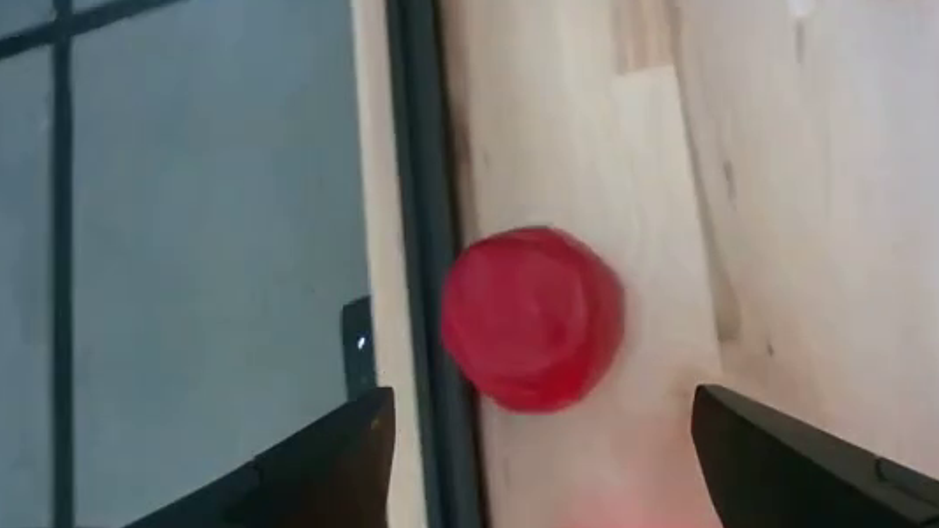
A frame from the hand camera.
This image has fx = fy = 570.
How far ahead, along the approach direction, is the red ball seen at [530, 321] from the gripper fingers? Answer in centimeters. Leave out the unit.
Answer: 6.8
